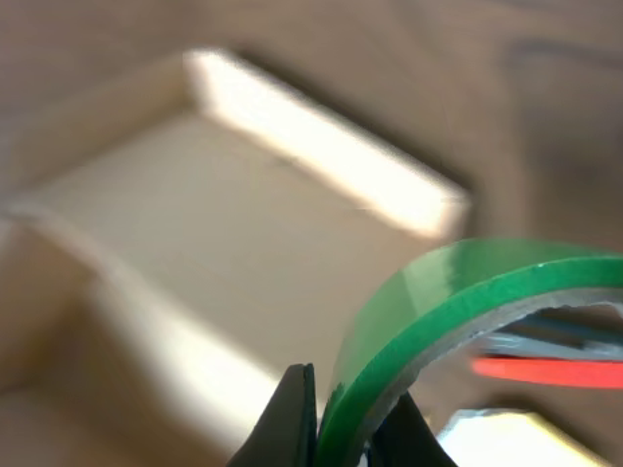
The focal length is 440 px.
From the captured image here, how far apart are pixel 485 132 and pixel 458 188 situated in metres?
0.04

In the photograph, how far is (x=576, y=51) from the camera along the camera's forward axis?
27.2 cm

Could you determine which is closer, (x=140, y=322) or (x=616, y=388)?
(x=616, y=388)

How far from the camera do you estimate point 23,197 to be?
0.23 metres

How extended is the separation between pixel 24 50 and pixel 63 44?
0.03 meters

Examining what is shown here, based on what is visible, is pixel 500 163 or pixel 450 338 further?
pixel 500 163

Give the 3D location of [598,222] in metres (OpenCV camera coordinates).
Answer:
(0.186, -0.007, 0.265)

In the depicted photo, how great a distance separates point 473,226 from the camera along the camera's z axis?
28.1 cm

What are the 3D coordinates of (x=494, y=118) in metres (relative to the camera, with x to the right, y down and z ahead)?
(0.123, -0.077, 0.281)

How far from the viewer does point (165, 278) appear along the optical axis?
0.22 meters

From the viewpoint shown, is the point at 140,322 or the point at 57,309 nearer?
the point at 57,309

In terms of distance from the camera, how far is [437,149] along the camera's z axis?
287mm

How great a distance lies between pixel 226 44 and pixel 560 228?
26.4cm

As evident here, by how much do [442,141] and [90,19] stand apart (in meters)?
0.28

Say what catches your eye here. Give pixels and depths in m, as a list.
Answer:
- green tape roll (502, 285): 0.060 m

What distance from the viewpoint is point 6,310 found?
264 mm

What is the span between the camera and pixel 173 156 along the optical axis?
26.9 centimetres

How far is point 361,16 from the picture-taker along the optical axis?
30.1 cm
